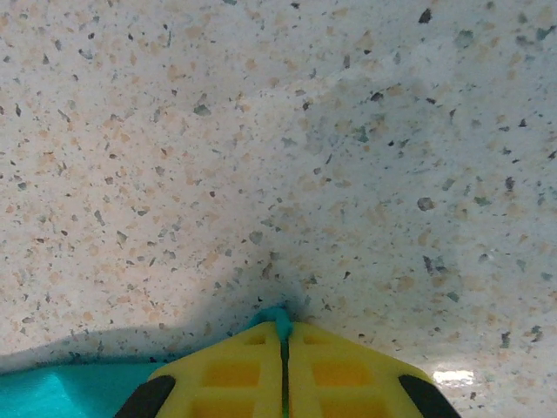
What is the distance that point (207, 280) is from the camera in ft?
0.315

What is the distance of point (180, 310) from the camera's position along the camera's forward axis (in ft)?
0.330

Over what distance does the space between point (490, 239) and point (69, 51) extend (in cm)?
11.6

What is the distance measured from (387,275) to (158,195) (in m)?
0.064

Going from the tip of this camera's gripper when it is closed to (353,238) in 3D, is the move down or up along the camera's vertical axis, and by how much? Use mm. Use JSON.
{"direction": "up", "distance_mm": 28}

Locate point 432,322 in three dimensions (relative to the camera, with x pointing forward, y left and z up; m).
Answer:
(0.085, -0.038, -0.028)

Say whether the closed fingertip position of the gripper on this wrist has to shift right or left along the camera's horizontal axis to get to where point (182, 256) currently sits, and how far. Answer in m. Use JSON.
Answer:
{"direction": "left", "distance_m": 0.029}

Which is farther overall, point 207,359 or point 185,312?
point 185,312

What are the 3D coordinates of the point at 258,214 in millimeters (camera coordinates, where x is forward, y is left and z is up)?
(88, 6, -1)

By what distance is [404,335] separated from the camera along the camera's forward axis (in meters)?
0.087

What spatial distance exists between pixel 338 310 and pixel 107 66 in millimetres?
88

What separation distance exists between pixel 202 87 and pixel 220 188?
0.025 metres

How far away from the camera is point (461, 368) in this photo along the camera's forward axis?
8.6 cm

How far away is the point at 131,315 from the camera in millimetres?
105

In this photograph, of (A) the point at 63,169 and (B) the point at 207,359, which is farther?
(A) the point at 63,169

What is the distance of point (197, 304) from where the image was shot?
0.099m

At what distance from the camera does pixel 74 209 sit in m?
0.101

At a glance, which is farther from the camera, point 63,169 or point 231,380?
point 63,169

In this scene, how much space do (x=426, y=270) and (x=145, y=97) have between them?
0.272 ft

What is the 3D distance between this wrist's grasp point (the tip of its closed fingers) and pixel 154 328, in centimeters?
4.1

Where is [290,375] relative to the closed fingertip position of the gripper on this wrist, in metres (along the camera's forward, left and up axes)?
(-0.029, -0.001, 0.004)

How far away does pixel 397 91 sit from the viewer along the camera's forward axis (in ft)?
0.245

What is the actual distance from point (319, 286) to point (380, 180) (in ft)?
0.103

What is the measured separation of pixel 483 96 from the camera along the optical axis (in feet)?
0.234

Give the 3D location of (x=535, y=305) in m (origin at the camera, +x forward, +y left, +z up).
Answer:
(0.079, -0.060, -0.022)
